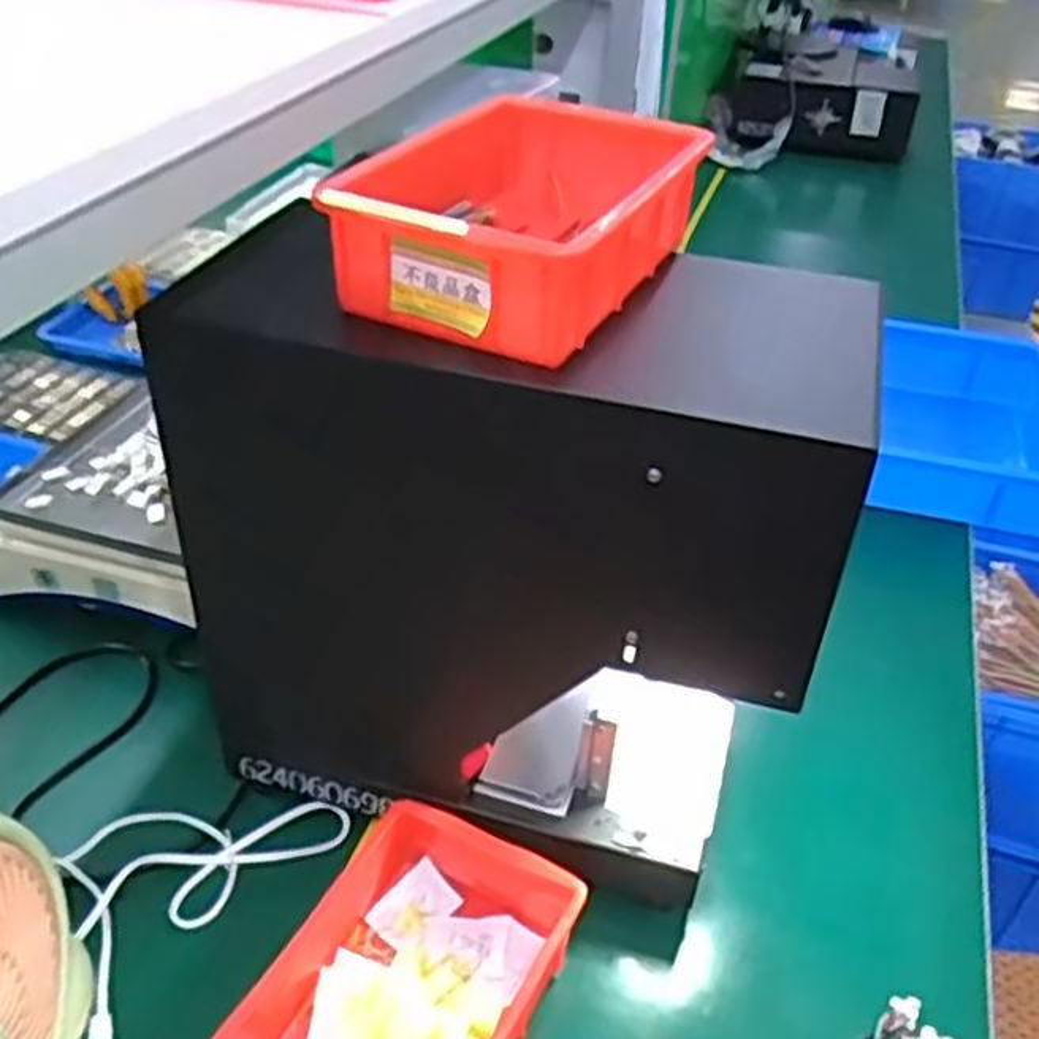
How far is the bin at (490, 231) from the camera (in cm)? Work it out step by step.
Endpoints: (313, 206), (691, 206)
Actual size ~ 19.3 cm
Apparent size = 691 - 313 = 378 px
Focal length ~ 1020 px
Depth = focal length * actual size / apparent size = 1020 * 19.3 / 378 = 52.1 cm
